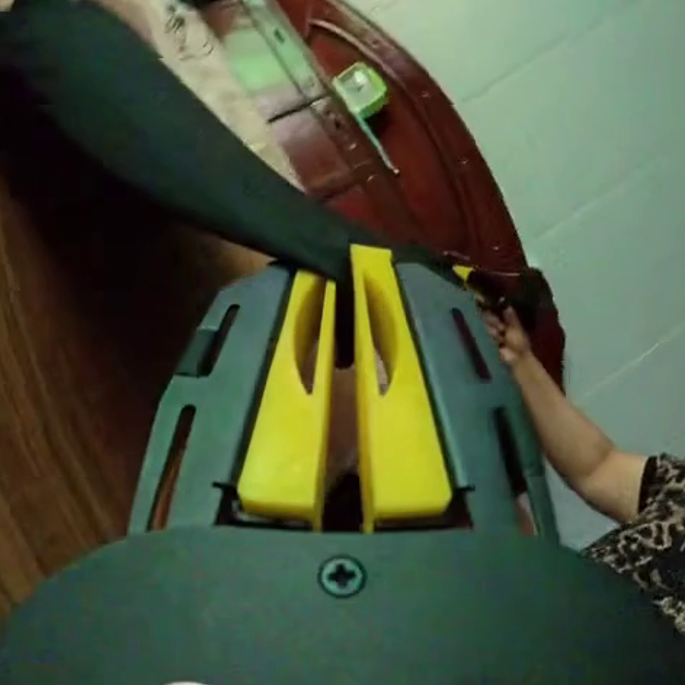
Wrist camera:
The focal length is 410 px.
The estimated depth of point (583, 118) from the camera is 1304 millimeters.
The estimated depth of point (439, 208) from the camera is 1407 millimeters.
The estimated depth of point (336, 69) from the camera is 1471 millimeters.
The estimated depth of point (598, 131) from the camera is 1296 millimeters.
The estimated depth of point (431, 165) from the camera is 1402 millimeters.
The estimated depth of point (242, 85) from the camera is 1333 millimeters.
